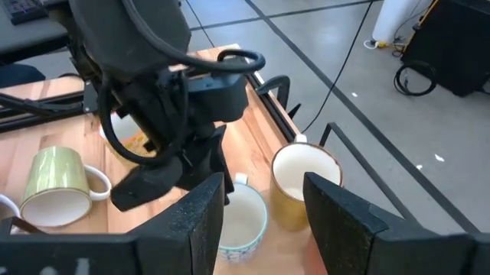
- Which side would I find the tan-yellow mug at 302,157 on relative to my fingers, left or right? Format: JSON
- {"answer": "right"}
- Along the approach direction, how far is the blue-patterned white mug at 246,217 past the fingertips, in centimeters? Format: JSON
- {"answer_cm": 15.2}
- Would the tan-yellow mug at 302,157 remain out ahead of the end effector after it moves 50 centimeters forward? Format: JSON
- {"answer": false}
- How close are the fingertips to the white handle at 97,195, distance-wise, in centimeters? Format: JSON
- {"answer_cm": 44.8}
